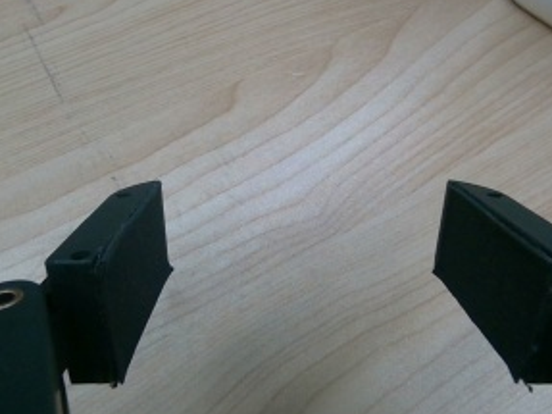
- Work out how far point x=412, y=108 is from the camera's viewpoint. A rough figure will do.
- Close to 18 cm.
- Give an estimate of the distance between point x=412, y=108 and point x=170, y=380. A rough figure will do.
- Around 14 cm.
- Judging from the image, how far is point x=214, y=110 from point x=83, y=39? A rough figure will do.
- About 8 cm, straight-line.
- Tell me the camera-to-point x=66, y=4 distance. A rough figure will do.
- Maybe 21 cm.
